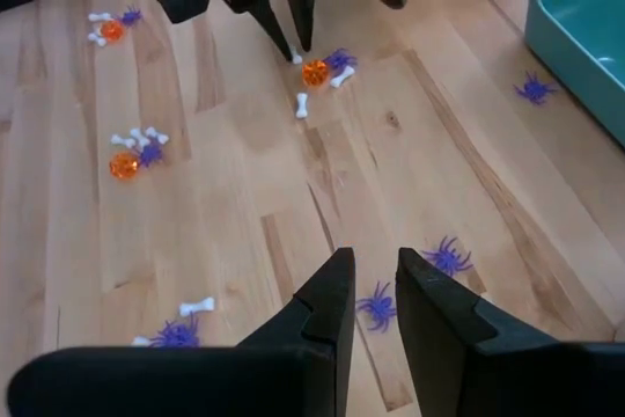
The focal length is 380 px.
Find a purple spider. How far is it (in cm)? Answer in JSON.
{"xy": [447, 261], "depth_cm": 25.5}
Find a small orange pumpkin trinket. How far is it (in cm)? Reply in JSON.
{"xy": [123, 163], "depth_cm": 32.8}
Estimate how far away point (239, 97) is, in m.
0.347
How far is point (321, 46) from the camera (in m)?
0.360
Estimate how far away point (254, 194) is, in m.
0.299
